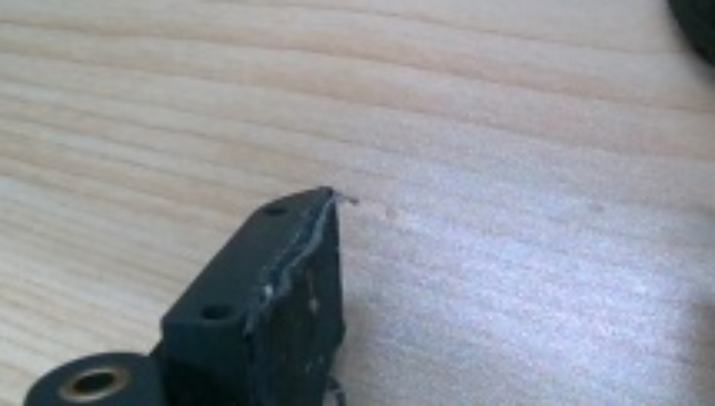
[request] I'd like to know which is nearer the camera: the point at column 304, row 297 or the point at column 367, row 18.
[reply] the point at column 304, row 297
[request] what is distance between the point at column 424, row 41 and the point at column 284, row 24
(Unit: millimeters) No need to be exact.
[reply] around 27 mm
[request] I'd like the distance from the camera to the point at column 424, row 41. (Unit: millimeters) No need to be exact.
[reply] around 136 mm
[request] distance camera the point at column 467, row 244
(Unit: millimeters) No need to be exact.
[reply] around 114 mm
